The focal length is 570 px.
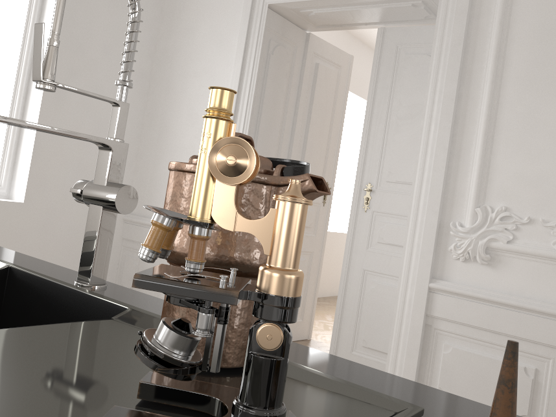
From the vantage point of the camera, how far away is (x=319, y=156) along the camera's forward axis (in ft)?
15.1

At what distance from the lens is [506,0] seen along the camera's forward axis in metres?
2.96

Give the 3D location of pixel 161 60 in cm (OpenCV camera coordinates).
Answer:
(-91, -115, 439)

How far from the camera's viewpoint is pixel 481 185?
2.97m

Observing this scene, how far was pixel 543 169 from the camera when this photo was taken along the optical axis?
2.83 meters

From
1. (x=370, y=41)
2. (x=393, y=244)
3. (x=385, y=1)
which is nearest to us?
(x=385, y=1)

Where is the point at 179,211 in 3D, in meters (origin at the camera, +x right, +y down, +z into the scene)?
(-0.12, 0.00, 0.67)

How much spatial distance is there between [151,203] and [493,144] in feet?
8.16

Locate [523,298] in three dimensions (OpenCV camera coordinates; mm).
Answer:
(1181, 432, 2827)

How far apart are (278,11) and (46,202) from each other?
2084 mm

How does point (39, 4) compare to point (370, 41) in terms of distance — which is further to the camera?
point (370, 41)

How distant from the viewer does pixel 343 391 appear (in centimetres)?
67

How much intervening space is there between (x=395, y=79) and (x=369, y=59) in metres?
3.74

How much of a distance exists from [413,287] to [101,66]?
263cm

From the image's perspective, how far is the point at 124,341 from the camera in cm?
74

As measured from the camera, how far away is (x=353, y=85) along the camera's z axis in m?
7.19

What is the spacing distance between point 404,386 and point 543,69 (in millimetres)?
2595

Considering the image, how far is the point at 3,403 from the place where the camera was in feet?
1.61

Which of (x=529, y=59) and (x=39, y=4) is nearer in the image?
(x=529, y=59)

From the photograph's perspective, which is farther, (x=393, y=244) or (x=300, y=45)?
(x=300, y=45)

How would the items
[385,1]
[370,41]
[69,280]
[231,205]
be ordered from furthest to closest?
1. [370,41]
2. [385,1]
3. [69,280]
4. [231,205]

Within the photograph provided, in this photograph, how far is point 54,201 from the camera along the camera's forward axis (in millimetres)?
3900

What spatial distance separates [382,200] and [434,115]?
0.89 m
